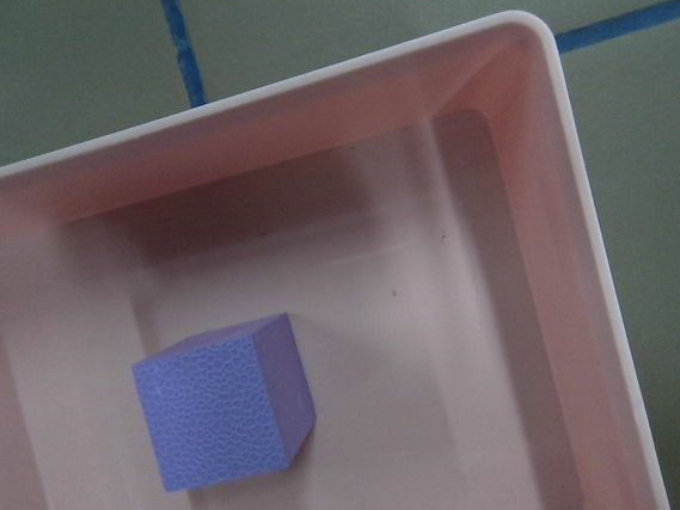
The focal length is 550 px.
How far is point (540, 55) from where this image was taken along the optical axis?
18.8cm

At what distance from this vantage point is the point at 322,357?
1.006 ft

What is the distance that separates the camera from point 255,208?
0.307 metres

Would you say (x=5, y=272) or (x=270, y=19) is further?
(x=5, y=272)

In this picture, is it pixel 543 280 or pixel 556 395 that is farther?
pixel 556 395

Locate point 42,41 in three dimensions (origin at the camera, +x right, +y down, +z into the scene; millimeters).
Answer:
(-174, -125, 321)

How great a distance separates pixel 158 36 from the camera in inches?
12.24

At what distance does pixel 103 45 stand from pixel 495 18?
9.17 inches

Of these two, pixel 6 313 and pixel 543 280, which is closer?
pixel 543 280

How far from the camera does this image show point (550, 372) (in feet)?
0.949

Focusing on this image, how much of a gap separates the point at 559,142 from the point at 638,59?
12.8cm

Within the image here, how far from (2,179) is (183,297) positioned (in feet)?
0.395

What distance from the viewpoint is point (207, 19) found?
0.306 m

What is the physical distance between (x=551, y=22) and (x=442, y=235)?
0.124 meters

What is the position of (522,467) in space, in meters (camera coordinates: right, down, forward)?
(0.097, 0.113, 0.294)

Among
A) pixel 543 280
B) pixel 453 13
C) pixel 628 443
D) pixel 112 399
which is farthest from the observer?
pixel 112 399

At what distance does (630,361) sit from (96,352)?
10.97 inches

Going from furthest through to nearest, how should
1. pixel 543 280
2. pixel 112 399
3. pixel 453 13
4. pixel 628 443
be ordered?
pixel 112 399 → pixel 453 13 → pixel 543 280 → pixel 628 443

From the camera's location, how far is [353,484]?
30.8cm

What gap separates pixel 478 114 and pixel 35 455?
0.325m

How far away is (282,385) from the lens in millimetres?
269

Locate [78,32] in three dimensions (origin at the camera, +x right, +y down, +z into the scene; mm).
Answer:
(-151, -128, 317)

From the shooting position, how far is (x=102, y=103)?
0.318 meters
